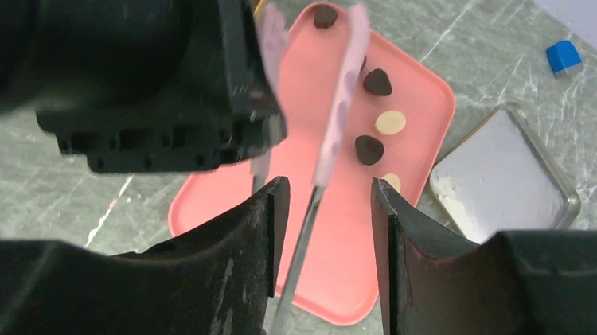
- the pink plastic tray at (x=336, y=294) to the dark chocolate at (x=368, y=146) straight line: 0.158 m
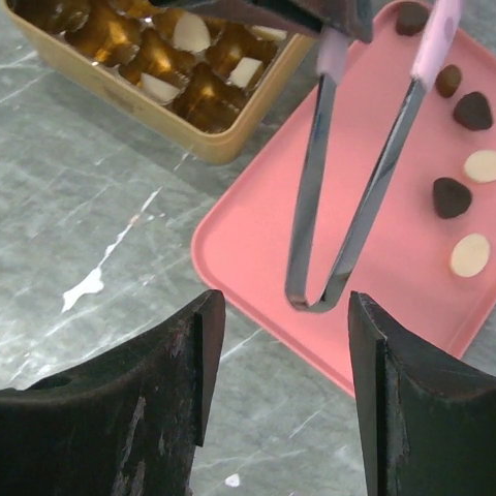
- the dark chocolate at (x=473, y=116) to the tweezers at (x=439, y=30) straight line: 0.254 m
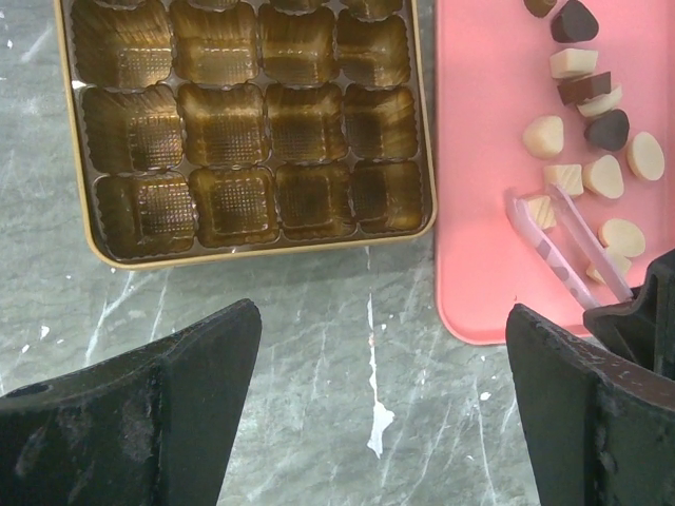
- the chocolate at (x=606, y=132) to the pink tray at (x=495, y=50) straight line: 0.106 m
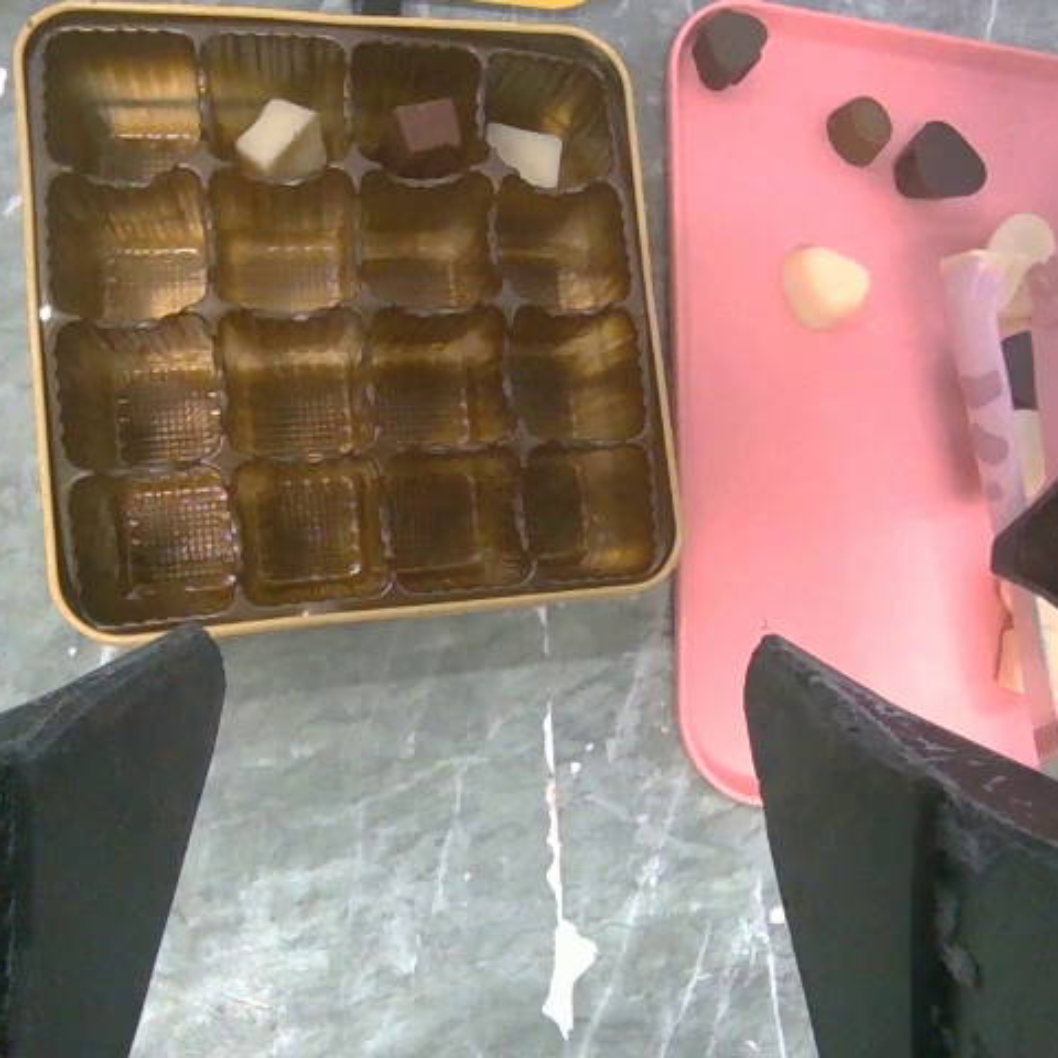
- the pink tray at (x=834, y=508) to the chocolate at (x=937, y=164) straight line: 0.145 m
